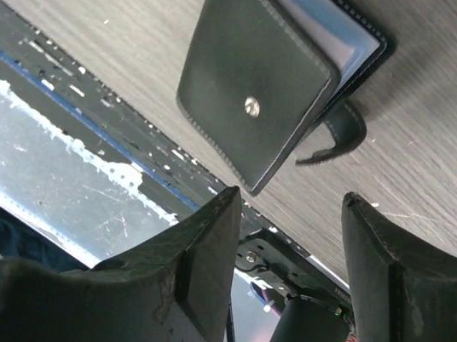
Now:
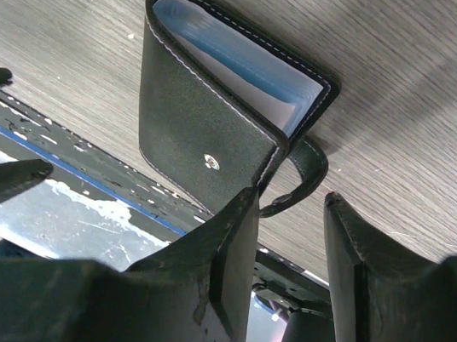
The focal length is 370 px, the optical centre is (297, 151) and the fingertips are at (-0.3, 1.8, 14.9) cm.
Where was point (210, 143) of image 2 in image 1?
[256, 83]
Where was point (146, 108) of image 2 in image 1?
[197, 47]
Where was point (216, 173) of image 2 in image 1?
[252, 122]
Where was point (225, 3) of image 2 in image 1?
out of view
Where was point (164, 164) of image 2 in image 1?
[200, 114]
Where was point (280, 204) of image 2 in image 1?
[319, 157]
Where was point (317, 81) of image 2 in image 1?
[375, 38]
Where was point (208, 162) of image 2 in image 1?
[248, 106]
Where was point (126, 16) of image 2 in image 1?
out of view
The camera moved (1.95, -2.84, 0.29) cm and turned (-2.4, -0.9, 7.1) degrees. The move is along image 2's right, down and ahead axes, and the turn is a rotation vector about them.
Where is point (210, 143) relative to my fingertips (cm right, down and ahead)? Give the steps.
In image 1: (256, 83)
Lens distortion: small
Without the rotation = (256, 83) rotated by (2.4, 0.9, -7.1) degrees = (252, 72)
Disparity in y = 72 - 143 = -71 px
Pixels from centre = 72 - 151 = -79 px
Depth = (focal length * move down - pixels from centre * move ahead) / disparity = (370 * (-2.84) - (-79) * 0.29) / (-71) = (-1050.8 - (-22.91)) / (-71) = -1027.89 / (-71) = 14.5 cm
Right of the camera = (x - centre x) * depth / focal length = (210 - 297) * 14.5 / 370 = -3.4 cm
Down from the camera = (y - centre y) * depth / focal length = (143 - 151) * 14.5 / 370 = -0.3 cm
From the fingertips = (right, down, depth) - fingertips = (-3.4, -0.3, 14.5) - (-0.3, 1.8, 14.9) = (-3.1, -2.1, -0.4) cm
Would the fingertips close on that exact spot? maybe
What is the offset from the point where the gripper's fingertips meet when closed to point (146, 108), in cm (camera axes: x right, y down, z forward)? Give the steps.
In image 1: (197, 47)
Lens distortion: small
Without the rotation = (197, 47) rotated by (2.4, 0.9, -7.1) degrees = (189, 44)
Disparity in y = 44 - 108 = -64 px
Pixels from centre = 44 - 151 = -107 px
Depth = (focal length * move down - pixels from centre * move ahead) / disparity = (370 * (-2.84) - (-107) * 0.29) / (-64) = (-1050.8 - (-31.03)) / (-64) = -1019.77 / (-64) = 15.9 cm
Right of the camera = (x - centre x) * depth / focal length = (146 - 297) * 15.9 / 370 = -6.5 cm
Down from the camera = (y - centre y) * depth / focal length = (108 - 151) * 15.9 / 370 = -1.8 cm
From the fingertips = (right, down, depth) - fingertips = (-6.5, -1.8, 15.9) - (-0.3, 1.8, 14.9) = (-6.2, -3.6, 1.0) cm
Would the fingertips close on that exact spot? no
